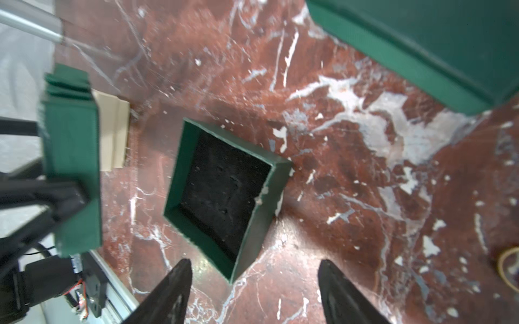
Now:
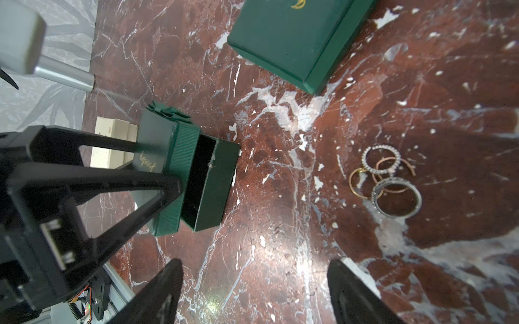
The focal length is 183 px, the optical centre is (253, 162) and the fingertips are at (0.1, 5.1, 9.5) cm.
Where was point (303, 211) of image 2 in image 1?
[396, 278]
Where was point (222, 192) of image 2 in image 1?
[264, 225]
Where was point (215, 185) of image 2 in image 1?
[260, 220]
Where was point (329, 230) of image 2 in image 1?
[440, 316]
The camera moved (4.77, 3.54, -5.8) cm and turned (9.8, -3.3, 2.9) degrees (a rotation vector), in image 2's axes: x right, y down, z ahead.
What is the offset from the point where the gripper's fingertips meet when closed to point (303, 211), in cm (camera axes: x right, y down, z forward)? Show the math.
Match in image 1: (396, 278)
Lens distortion: small
Corrected for the turn = (396, 278) rotated by (-9.8, 3.3, -2.9) degrees = (444, 326)
Parallax in x = 444 − 303 = 141 px
Pixels from centre = 444 − 253 = 191 px
Depth = (focal length × move right − pixels from centre × move ahead) ÷ parallax = (183 × 4.77 − 191 × (-5.8)) ÷ 141 = (872.91 − (-1107.8)) ÷ 141 = 1980.71 ÷ 141 = 14.0 cm
Right of the camera ≈ 3.8 cm
Down from the camera ≈ 3.5 cm
From the fingertips = (right, down, depth) − fingertips = (3.8, 3.5, 14.0) − (0.1, 5.1, 9.5) = (3.7, -1.6, 4.5) cm
Would closing now pinch that exact spot? no
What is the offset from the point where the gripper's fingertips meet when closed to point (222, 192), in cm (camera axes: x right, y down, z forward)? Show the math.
Match in image 1: (264, 225)
Lens distortion: small
Corrected for the turn = (264, 225) rotated by (-9.8, 3.3, -2.9) degrees = (280, 262)
Parallax in y = 262 − 192 = 70 px
Pixels from centre = 262 − 162 = 100 px
Depth = (focal length × move down − pixels from centre × move ahead) ÷ parallax = (183 × 3.54 − 100 × (-5.8)) ÷ 70 = (647.82 − (-580)) ÷ 70 = 1227.82 ÷ 70 = 17.5 cm
Right of the camera ≈ -3.0 cm
Down from the camera ≈ 2.7 cm
From the fingertips = (right, down, depth) − fingertips = (-3.0, 2.7, 17.5) − (0.1, 5.1, 9.5) = (-3.1, -2.4, 8.0) cm
Would closing now pinch that exact spot? no
